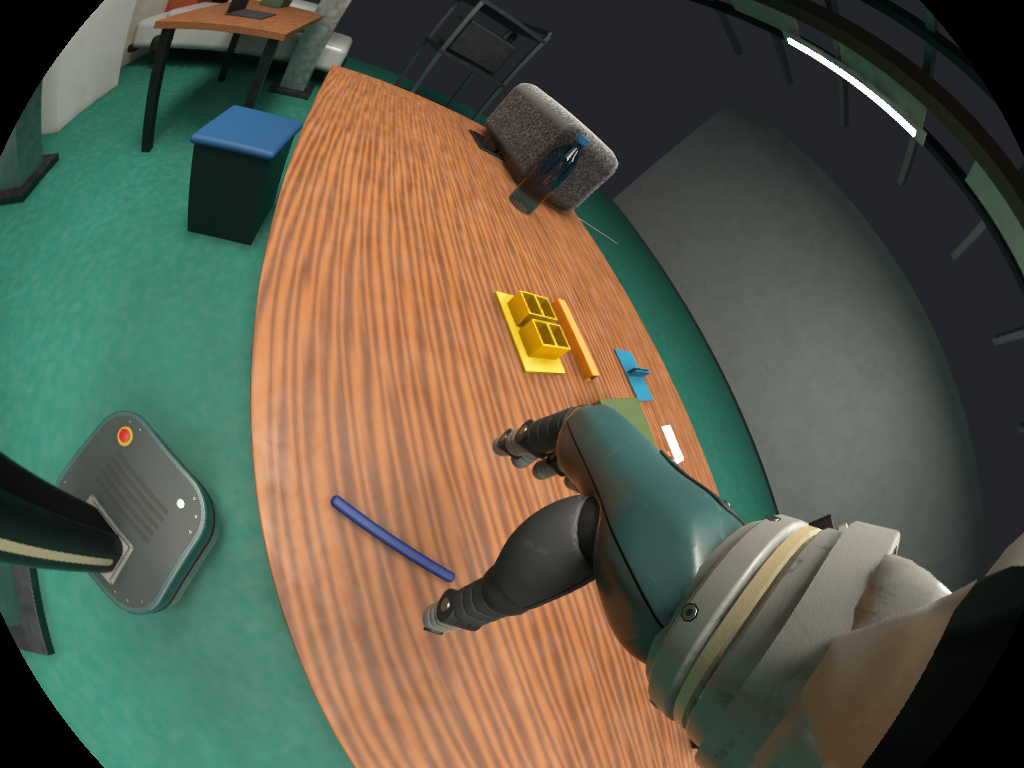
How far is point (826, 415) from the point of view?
450.2 cm

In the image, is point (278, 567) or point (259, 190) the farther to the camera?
point (259, 190)

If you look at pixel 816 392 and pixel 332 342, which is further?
pixel 816 392

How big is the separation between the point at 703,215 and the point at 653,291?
3.496 metres

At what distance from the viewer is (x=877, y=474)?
138.86 inches

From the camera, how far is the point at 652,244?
7.347 metres

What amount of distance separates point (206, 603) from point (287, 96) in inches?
134.51

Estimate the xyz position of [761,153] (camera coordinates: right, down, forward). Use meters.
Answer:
(5.757, -5.318, 4.967)

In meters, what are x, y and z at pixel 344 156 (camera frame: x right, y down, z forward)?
(-0.328, -0.445, 0.499)

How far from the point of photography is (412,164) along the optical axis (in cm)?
63.7

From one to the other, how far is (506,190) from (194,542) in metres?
1.222

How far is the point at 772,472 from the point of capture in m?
5.290

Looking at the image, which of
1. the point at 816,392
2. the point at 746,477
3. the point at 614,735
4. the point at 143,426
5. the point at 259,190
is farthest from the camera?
the point at 816,392

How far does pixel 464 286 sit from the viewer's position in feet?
1.745

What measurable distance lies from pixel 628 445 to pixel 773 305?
7.620 meters

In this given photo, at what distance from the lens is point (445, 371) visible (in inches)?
16.59

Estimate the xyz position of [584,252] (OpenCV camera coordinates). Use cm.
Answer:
(23.8, -43.1, 103.3)

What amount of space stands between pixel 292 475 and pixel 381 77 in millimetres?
5425

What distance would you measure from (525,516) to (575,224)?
3.607 feet

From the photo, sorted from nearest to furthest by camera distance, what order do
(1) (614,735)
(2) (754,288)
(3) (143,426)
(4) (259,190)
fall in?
(1) (614,735) < (3) (143,426) < (4) (259,190) < (2) (754,288)

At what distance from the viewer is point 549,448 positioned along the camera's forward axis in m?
0.163

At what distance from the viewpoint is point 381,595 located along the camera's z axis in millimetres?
243

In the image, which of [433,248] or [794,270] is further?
[794,270]
